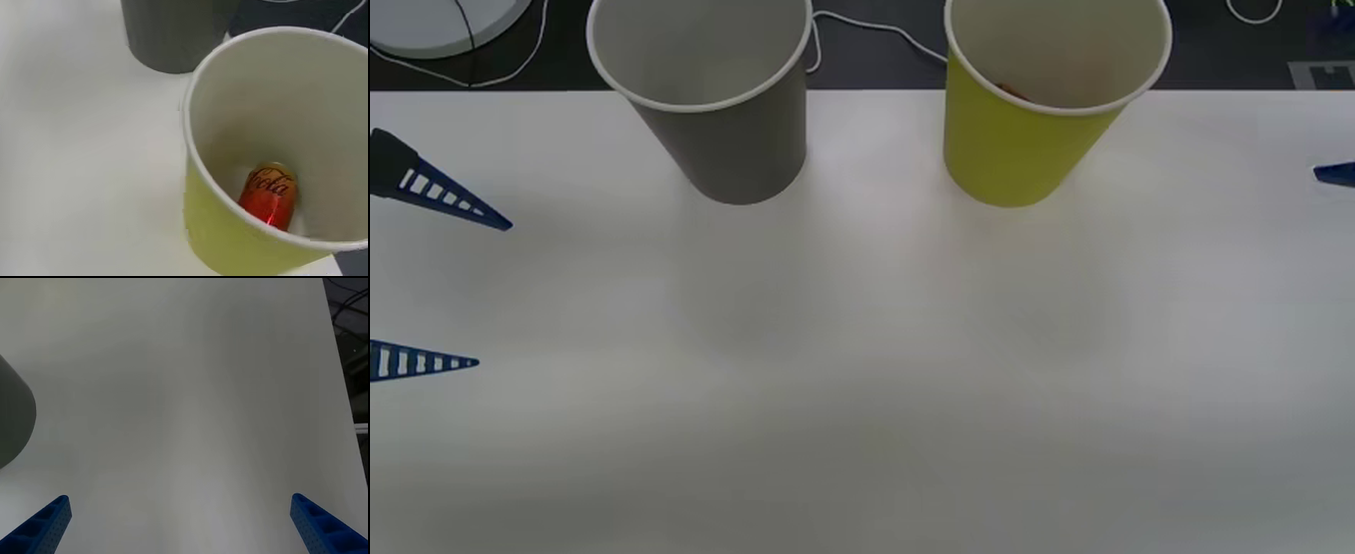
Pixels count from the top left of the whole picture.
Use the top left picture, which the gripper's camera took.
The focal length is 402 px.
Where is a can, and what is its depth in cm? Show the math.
Pixel: (268, 194)
Opposite edges: (246, 182), (295, 204)
Apparent size = sqrt((295 - 246)^2 + (204 - 182)^2) = 54 px
True size ≈ 6.1 cm
Depth = focal length * true size / apparent size = 402 * 6.1 / 54 = 45.4 cm
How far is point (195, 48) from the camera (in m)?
0.580
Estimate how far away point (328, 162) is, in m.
0.452
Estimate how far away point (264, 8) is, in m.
1.831
